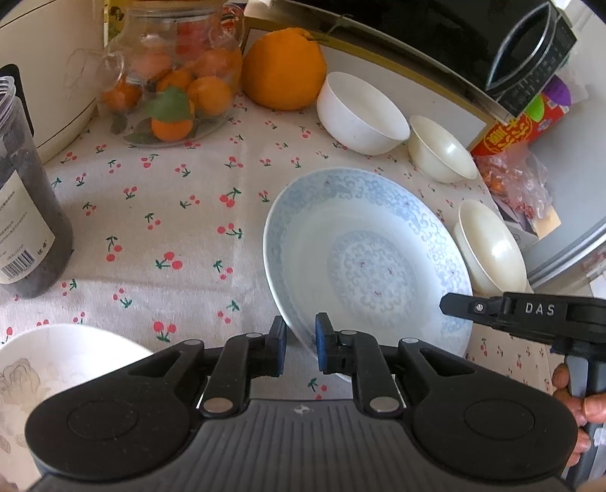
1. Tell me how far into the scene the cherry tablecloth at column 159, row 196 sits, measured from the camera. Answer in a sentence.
Measured from the camera, the cherry tablecloth at column 159, row 196 is 0.183 m away.
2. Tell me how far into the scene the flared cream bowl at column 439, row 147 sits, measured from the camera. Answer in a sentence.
Measured from the camera, the flared cream bowl at column 439, row 147 is 0.350 m away.
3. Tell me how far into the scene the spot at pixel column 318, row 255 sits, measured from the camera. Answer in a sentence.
Measured from the camera, the spot at pixel column 318, row 255 is 0.200 m away.
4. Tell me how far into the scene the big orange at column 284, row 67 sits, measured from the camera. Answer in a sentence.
Measured from the camera, the big orange at column 284, row 67 is 0.232 m away.
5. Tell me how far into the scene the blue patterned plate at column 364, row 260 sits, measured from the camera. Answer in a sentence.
Measured from the camera, the blue patterned plate at column 364, row 260 is 0.213 m away.
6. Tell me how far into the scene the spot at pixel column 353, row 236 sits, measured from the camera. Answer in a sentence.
Measured from the camera, the spot at pixel column 353, row 236 is 0.221 m away.
